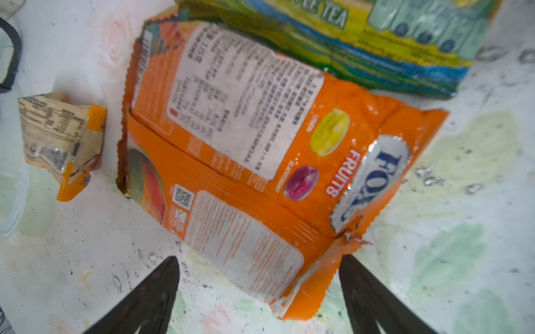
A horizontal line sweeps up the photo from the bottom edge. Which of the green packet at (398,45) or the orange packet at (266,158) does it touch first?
the orange packet
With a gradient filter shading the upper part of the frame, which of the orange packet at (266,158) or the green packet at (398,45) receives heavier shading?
the green packet
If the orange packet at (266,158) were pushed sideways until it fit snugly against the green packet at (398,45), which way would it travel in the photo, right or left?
right
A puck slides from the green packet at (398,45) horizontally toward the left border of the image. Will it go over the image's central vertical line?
yes
